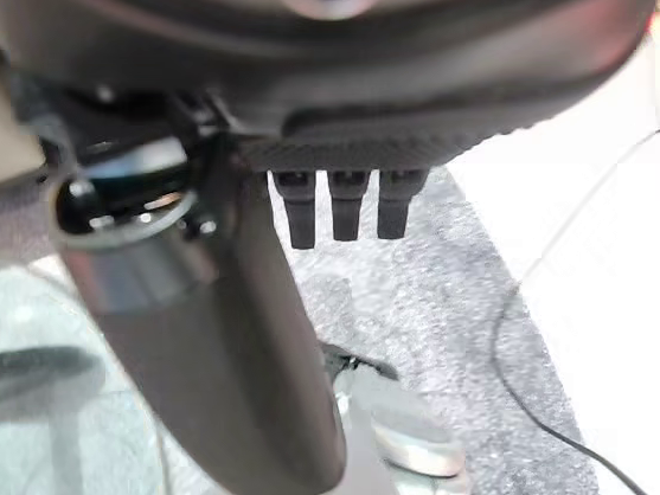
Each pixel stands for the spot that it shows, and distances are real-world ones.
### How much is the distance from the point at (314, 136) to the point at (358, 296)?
approximately 20.2 in

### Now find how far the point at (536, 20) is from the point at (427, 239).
approximately 22.0 in

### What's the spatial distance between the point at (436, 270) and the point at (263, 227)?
approximately 20.9 in

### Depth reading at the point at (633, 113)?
approximately 25.3 in

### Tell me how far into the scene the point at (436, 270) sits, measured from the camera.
approximately 22.5 in

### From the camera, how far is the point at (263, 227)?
approximately 2.9 in

